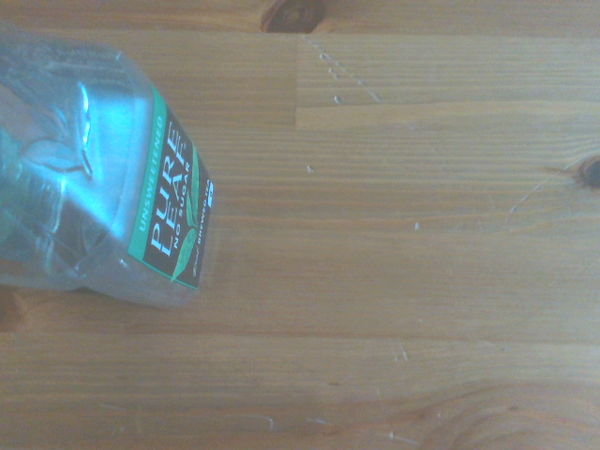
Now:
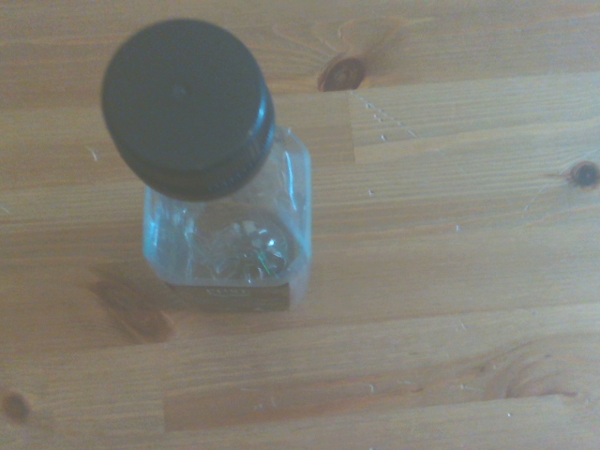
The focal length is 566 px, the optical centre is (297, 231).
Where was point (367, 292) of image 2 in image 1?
[284, 297]
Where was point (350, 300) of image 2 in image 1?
[261, 304]
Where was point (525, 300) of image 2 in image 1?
[493, 331]
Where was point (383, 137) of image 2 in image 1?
[336, 98]
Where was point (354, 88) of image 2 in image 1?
[308, 32]
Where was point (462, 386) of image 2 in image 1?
[392, 436]
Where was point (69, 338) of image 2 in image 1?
out of view
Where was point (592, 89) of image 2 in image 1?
out of view
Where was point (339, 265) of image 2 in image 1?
[255, 257]
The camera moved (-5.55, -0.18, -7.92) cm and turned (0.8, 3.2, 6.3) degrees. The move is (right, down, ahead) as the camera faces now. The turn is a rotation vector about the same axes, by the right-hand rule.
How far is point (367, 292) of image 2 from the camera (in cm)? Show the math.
Match in image 1: (284, 297)
Lens distortion: small
Without the rotation = (284, 297) rotated by (-0.8, -3.2, -6.3) degrees = (260, 308)
Disparity in x = 260 - 367 = -107 px
Pixels from centre = 260 - 297 = -37 px
Depth = (focal length × move right - pixels from centre × move ahead) / disparity = (566 × (-5.55) - (-37) × (-7.92)) / (-107) = (-3141.3 - 293.04) / (-107) = -3434.34 / (-107) = 32.1 cm
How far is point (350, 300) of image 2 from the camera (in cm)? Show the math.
Match in image 1: (261, 304)
Lens distortion: small
Without the rotation = (261, 304) rotated by (-0.8, -3.2, -6.3) degrees = (238, 318)
Disparity in x = 238 - 350 = -112 px
Pixels from centre = 238 - 297 = -59 px
Depth = (focal length × move right - pixels from centre × move ahead) / disparity = (566 × (-5.55) - (-59) × (-7.92)) / (-112) = (-3141.3 - 467.28) / (-112) = -3608.58 / (-112) = 32.2 cm
